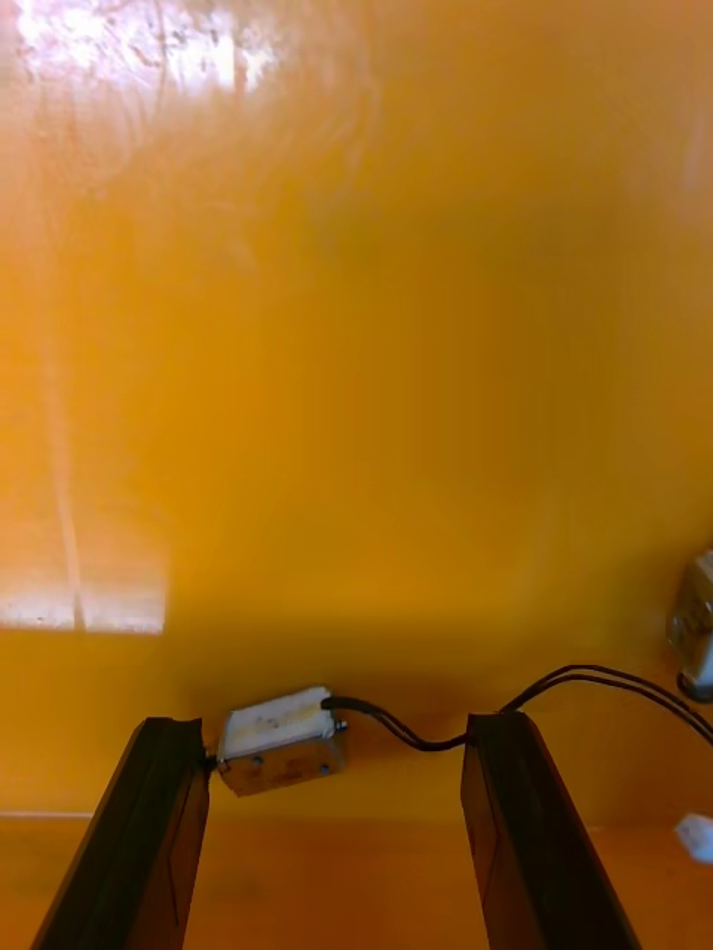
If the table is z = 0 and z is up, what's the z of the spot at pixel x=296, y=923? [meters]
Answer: ~0.018 m
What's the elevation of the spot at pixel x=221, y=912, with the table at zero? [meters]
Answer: ~0.016 m
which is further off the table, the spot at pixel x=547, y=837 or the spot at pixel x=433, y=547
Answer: the spot at pixel x=547, y=837
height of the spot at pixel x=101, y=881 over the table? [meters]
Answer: ~0.036 m
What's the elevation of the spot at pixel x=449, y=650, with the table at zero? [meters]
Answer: ~0.000 m
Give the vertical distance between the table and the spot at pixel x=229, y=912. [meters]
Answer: ~0.016 m
